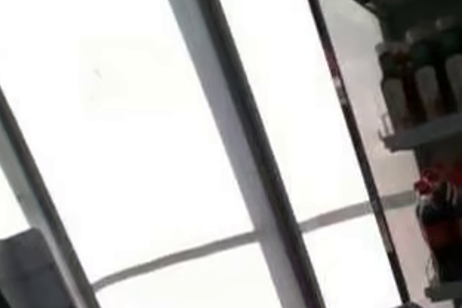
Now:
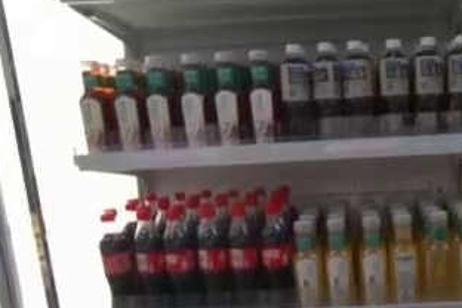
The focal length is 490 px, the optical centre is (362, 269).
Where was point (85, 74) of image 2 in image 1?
[381, 57]
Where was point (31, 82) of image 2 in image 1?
[295, 92]
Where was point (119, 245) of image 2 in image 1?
[439, 214]
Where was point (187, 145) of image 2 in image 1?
out of view
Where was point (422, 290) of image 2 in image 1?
out of view
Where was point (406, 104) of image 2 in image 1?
out of view
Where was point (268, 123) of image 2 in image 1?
out of view
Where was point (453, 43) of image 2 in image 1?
out of view
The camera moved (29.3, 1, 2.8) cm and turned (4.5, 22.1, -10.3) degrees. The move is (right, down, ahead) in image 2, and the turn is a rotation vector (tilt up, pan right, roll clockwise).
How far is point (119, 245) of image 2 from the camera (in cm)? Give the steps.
In image 1: (439, 214)
Lens distortion: small
With the camera's turn undone = (439, 214) rotated by (-4.5, -22.1, 10.3) degrees = (254, 250)
Shift in x = 254 - 119 = 135 px
Pixels from centre = 254 - 362 = -108 px
Depth = (focal length * move right - pixels from centre * move ahead) / shift = (490 * 29.3 - (-108) * 2.8) / 135 = (14357 - (-302.4)) / 135 = 14659.4 / 135 = 108.6 cm
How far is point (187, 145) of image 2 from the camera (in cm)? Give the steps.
In image 1: out of view, so can't triangulate
Depth by eye ~ 105.6 cm
